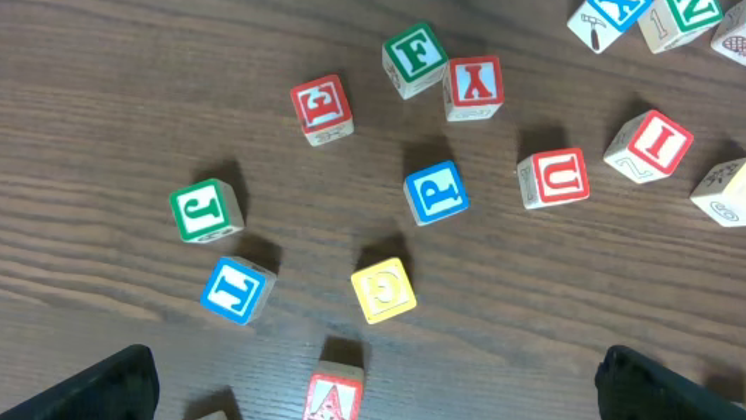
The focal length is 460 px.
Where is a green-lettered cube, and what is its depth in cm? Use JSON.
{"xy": [205, 202], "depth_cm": 26.6}
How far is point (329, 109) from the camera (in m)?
0.271
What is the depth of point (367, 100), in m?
0.302
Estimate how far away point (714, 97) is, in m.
0.301
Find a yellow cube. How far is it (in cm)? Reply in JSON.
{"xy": [380, 281], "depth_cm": 26.2}
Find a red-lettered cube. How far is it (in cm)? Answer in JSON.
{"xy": [318, 96], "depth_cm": 27.2}
